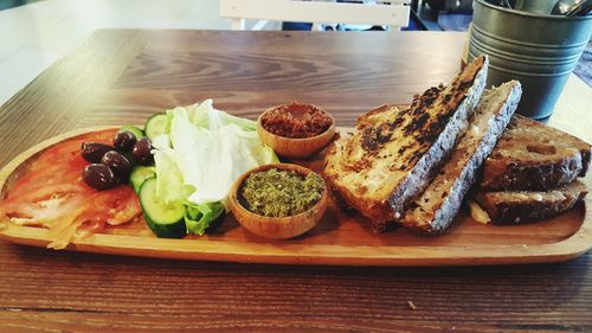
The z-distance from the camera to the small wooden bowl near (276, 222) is 41.6 centimetres.
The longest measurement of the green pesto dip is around 5.5 centimetres.
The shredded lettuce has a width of 8.9 centimetres.
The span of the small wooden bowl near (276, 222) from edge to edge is 5.7 centimetres.
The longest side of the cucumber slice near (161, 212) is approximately 4.2 centimetres.
